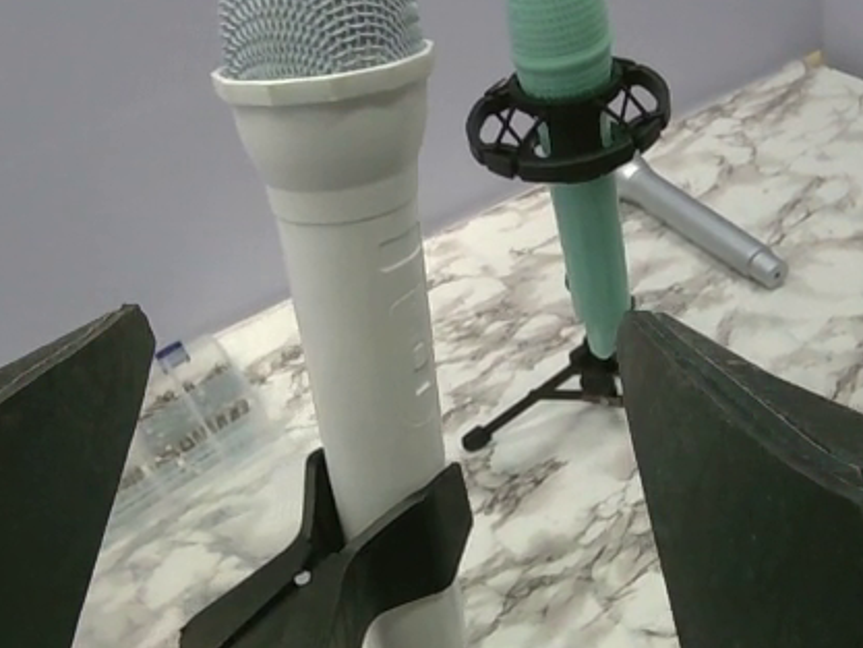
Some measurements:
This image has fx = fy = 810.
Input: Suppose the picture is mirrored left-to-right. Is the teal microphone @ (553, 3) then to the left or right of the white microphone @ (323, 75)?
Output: Left
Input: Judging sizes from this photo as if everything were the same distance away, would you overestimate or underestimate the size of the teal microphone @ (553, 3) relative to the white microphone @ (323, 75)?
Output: Underestimate
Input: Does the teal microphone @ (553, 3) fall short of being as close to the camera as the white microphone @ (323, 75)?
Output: Yes
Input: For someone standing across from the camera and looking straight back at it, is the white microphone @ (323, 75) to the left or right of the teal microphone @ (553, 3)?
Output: Right
